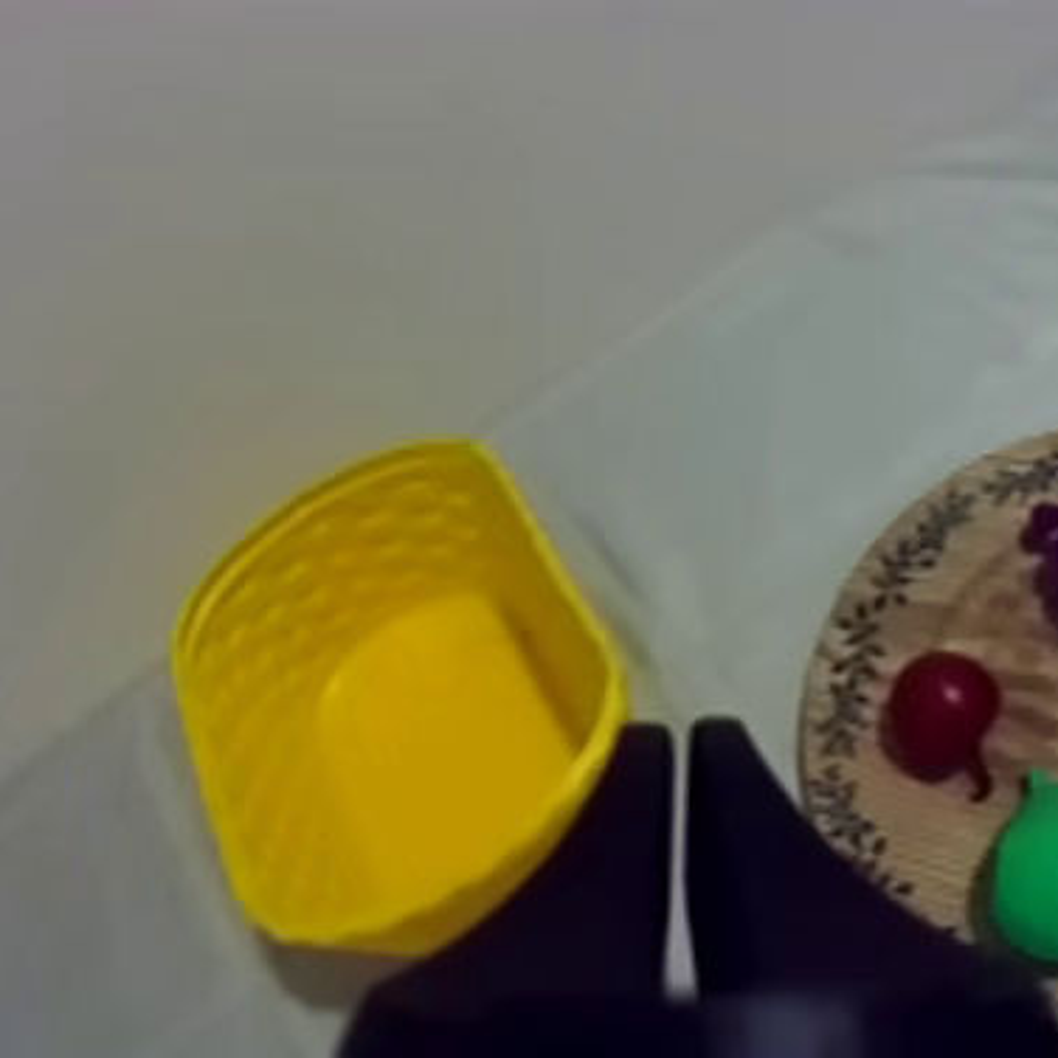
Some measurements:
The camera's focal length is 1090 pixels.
(1) To bring the yellow basket located at (240, 704) to the small red fruit located at (941, 710), is the motion to the right or to the left in the image?
Solution: Right
(2) From this view, does the small red fruit located at (941, 710) appear narrower than 0.1 metres? Yes or no?
Solution: Yes
